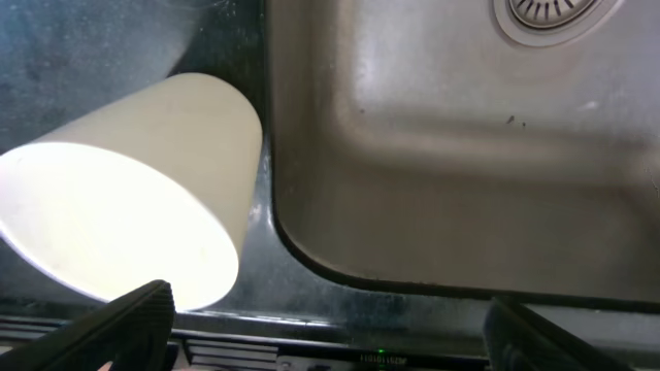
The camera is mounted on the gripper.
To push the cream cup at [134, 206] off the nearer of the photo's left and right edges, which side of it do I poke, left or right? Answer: right
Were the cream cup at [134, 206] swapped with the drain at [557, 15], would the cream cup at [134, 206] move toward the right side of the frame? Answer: yes
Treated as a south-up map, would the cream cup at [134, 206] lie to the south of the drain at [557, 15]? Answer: no
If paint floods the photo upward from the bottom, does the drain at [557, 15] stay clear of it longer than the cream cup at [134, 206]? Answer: yes
